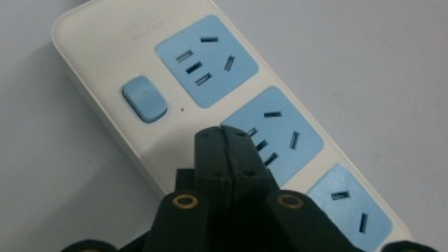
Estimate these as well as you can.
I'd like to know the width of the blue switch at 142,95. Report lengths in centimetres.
1.1 cm.
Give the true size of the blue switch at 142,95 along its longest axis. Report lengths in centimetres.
1.9 cm.
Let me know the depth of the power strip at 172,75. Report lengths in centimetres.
12.6 cm.
